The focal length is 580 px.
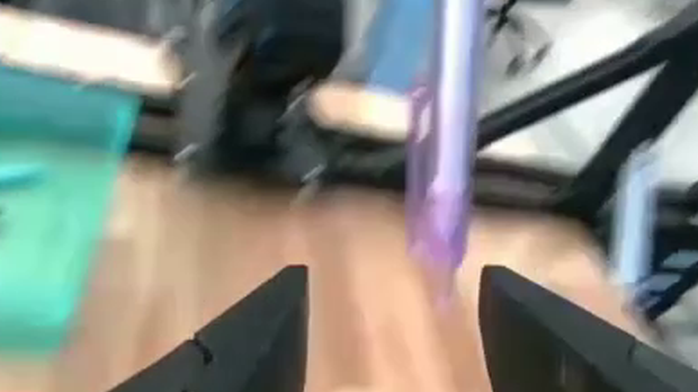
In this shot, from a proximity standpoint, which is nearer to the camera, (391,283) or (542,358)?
(542,358)

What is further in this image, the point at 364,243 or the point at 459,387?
the point at 364,243

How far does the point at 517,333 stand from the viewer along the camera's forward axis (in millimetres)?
88

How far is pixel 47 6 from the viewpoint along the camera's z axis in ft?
6.500

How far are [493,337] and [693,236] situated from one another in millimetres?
673

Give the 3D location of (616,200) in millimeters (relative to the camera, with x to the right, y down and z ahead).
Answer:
(270, 4, 587)

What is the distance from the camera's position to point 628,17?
415.0 centimetres

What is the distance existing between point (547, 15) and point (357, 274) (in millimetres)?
3680

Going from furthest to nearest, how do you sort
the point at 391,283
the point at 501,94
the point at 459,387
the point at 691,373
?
the point at 501,94 > the point at 391,283 > the point at 459,387 > the point at 691,373

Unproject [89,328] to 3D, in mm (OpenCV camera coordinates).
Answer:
(-154, 78, 344)

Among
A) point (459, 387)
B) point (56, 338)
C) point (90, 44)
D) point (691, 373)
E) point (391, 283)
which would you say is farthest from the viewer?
point (90, 44)

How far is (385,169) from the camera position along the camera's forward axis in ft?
1.733

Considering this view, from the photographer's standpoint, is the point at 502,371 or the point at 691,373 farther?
the point at 502,371

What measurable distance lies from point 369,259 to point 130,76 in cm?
27.9

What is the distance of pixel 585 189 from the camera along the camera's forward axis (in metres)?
0.591

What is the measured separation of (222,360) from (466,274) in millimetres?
443

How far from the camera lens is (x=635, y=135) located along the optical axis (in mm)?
551

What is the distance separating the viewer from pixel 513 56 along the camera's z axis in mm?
3203

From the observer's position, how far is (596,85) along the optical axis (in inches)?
19.45

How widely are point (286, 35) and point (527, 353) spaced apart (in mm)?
366

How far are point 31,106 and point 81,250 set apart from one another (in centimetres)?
11.9

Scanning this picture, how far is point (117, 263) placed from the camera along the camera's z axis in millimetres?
384

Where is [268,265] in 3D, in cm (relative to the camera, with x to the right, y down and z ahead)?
(-5.9, 5.1, 42.8)
